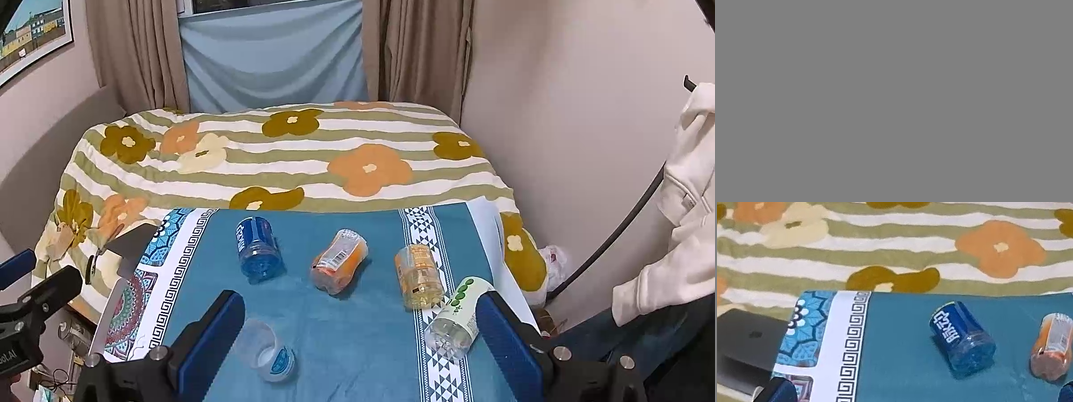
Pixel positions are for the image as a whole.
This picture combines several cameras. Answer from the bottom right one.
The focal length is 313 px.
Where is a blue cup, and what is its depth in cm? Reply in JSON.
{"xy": [962, 339], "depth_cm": 39.6}
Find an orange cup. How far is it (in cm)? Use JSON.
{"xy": [1053, 347], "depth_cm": 38.8}
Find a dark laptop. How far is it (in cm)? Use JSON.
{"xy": [740, 344], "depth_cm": 56.5}
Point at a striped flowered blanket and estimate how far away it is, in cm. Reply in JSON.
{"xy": [856, 225], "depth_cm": 100.0}
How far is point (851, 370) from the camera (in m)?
0.421
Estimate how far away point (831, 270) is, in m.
0.859
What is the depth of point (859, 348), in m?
0.448
